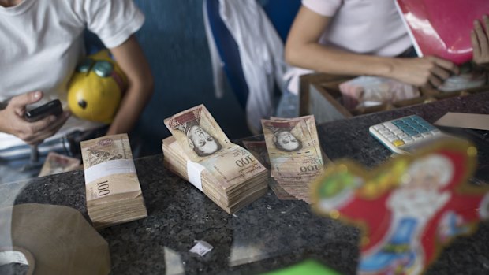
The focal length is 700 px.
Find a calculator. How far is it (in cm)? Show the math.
Location: (405, 133)
Edges: (371, 134), (446, 135)
Apparent span = sqrt((446 - 371)^2 + (135 - 134)^2) = 75 px
Actual span: about 11.4 cm
Distance = focal length * actual span / apparent span = 700 * 11.4 / 75 = 106.4 cm
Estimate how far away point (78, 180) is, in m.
1.018
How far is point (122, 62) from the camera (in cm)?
140.6
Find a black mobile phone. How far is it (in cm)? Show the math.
Location: (44, 111)
Edges: (25, 117), (61, 105)
Apparent span = sqrt((61 - 25)^2 + (117 - 105)^2) = 38 px
Actual span: about 6.7 cm
Distance = focal length * actual span / apparent span = 700 * 6.7 / 38 = 123.4 cm
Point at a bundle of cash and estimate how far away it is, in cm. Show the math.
Location: (212, 160)
Edges: (166, 118), (255, 199)
Apparent span = sqrt((255 - 166)^2 + (199 - 118)^2) = 120 px
Actual span: about 16.5 cm
Distance = focal length * actual span / apparent span = 700 * 16.5 / 120 = 96.2 cm
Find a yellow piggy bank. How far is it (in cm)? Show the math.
Location: (96, 88)
Edges: (89, 120), (106, 50)
Apparent span = sqrt((106 - 89)^2 + (120 - 50)^2) = 72 px
Actual span: about 14.0 cm
Distance = focal length * actual span / apparent span = 700 * 14.0 / 72 = 136.1 cm
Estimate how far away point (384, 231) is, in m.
0.732
